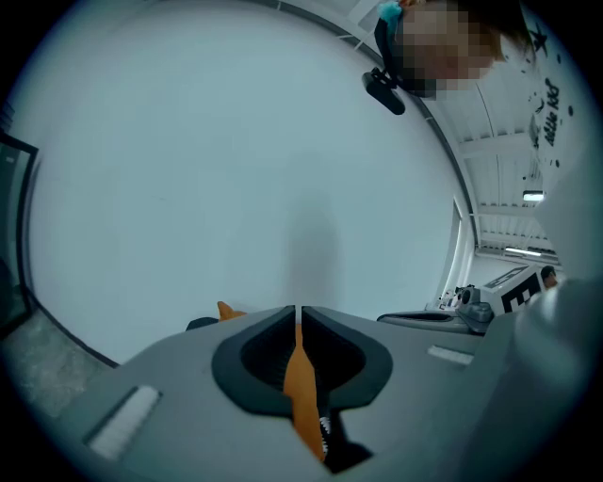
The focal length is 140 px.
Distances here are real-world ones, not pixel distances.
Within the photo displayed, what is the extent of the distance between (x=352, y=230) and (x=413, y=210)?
0.599 metres

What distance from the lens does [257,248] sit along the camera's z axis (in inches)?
18.88

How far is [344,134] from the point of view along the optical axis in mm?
573

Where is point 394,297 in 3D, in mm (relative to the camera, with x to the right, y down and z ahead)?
(637, 402, 839)

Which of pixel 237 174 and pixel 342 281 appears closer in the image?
pixel 237 174

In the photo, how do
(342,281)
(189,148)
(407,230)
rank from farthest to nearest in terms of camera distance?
(407,230) → (342,281) → (189,148)

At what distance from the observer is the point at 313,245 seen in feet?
1.852

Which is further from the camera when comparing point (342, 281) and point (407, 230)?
point (407, 230)

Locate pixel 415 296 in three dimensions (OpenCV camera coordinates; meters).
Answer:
(0.985, 0.488, 0.987)

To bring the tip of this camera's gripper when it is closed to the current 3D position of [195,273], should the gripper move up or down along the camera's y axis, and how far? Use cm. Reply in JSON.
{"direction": "down", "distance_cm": 5.8}

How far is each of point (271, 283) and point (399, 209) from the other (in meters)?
0.843

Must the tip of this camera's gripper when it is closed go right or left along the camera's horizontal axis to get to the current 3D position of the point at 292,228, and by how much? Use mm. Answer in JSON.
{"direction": "left", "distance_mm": 42}

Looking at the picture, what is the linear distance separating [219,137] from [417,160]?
1.313 m

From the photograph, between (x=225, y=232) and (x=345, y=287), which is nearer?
(x=225, y=232)

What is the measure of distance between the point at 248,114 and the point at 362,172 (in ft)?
1.838

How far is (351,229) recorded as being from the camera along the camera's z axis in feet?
2.080

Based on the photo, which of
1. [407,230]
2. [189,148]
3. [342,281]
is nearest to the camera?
[189,148]

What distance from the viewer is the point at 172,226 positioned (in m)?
0.359

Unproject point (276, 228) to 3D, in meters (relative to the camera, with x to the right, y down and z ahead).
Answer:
(-0.090, -0.041, 0.499)

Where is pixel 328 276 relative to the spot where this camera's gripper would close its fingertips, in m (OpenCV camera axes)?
(0.109, 0.108, 0.498)

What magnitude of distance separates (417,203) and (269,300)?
115.1 centimetres

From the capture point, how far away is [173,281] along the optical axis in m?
0.369

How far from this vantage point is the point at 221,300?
44.0cm

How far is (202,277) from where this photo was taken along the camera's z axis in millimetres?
409

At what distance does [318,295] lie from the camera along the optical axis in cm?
59.7

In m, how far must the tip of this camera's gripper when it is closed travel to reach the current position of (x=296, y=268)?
0.439

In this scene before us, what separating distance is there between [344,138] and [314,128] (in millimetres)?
161
